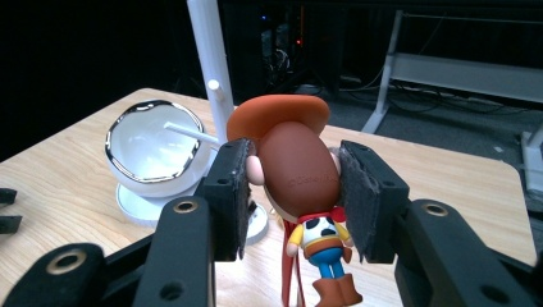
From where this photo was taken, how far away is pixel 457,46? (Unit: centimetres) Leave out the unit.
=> 159.1
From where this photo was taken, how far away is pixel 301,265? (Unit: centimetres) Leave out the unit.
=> 30.8
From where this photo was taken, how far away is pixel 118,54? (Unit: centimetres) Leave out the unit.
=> 127.4
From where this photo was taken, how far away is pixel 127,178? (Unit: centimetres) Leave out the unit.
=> 33.6
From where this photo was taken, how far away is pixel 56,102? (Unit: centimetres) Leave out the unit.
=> 111.9
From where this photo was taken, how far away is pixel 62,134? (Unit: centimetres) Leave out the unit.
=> 57.4
